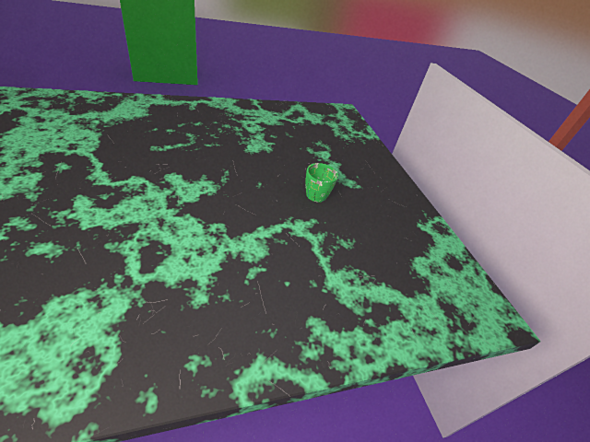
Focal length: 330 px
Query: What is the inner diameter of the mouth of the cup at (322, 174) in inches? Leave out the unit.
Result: 2.3
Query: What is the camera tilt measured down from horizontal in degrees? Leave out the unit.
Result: 43
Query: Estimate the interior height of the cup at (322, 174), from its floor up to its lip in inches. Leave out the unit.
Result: 2.2
